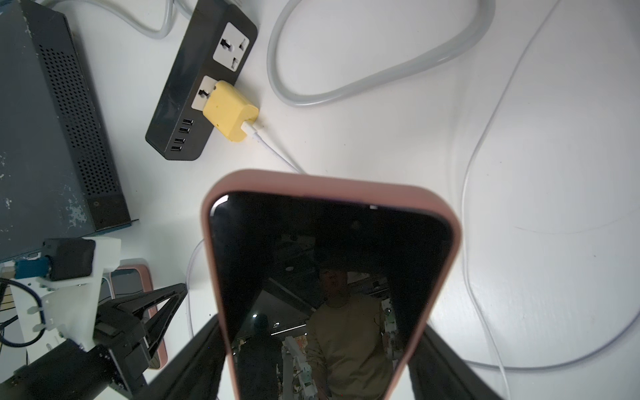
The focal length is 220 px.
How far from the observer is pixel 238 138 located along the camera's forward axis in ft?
0.812

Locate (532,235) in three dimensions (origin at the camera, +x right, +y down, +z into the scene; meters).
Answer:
(0.175, 0.029, 0.181)

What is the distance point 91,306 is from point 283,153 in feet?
0.681

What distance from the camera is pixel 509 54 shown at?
17.5 cm

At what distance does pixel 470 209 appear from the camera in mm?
193

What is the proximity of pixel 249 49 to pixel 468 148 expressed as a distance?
0.769 ft

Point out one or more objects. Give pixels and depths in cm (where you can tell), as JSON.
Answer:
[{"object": "power strip", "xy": [204, 80], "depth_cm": 22.2}, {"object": "phone", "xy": [329, 259]}, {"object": "yellow charger", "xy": [231, 116], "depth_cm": 22.9}]

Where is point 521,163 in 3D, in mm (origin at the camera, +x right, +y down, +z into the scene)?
(165, -25, 178)

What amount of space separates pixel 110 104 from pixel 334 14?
33.7cm

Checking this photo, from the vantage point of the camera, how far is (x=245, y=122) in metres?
0.237

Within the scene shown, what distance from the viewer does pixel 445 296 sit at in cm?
20.6

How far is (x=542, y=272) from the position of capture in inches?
7.13

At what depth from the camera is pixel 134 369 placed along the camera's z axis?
0.627ft

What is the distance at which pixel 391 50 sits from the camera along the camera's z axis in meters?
0.201

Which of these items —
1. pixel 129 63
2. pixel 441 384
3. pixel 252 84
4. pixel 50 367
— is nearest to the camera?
pixel 441 384

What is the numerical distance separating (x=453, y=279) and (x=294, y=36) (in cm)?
26.7

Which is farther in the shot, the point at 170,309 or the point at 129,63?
the point at 129,63

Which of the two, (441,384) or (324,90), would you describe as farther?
(324,90)
